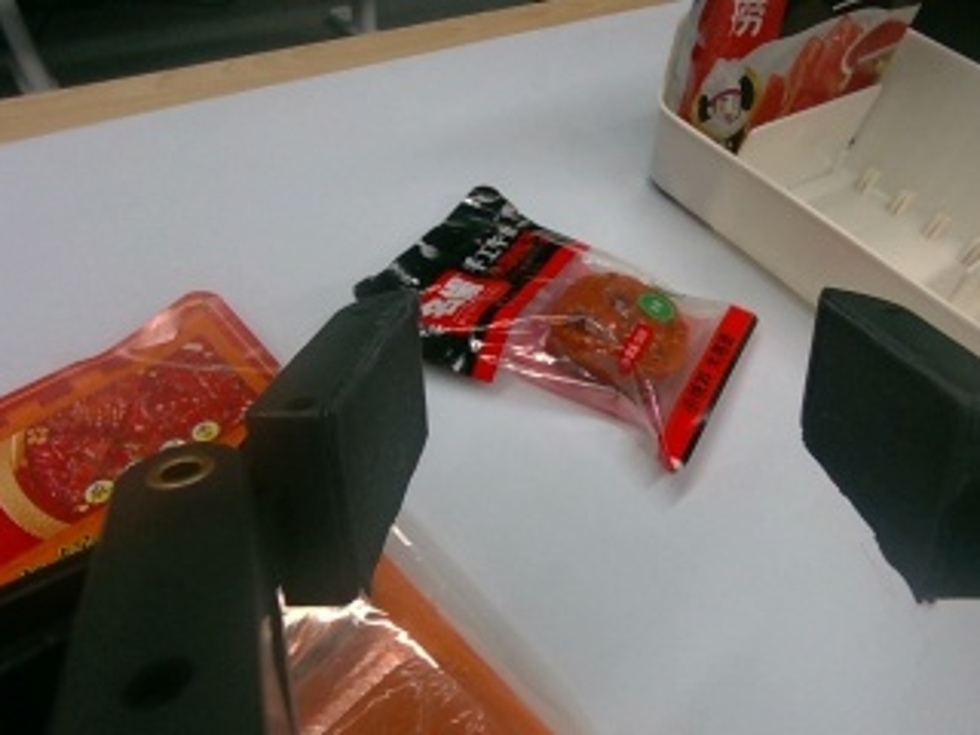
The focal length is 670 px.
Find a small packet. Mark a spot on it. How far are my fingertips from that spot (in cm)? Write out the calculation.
Where the fingertips would meet: pixel (604, 339), depth ~ 10.8 cm
Small packet: pixel (540, 310), depth ~ 28.0 cm
Forward = object depth - fingertip depth = 28.0 - 10.8 = 17.2 cm
Right of the fingertips ~ -1.9 cm
Down from the fingertips ~ -1.9 cm
Distance = sqrt(forward**2 + right**2 + down**2) = sqrt(17.2**2 + (-1.9)**2 + (-1.9)**2) = 17.4 cm
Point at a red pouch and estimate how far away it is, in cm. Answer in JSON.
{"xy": [29, 460], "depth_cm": 21.2}
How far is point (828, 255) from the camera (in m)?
0.310
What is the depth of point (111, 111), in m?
0.356
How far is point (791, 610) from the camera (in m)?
0.233
